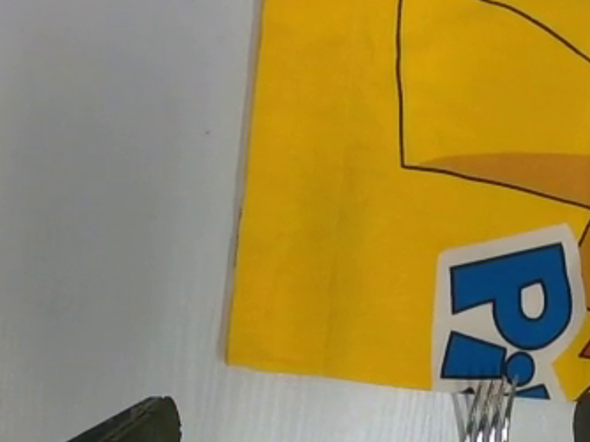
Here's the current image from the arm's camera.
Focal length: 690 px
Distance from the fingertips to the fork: 20.3 centimetres.
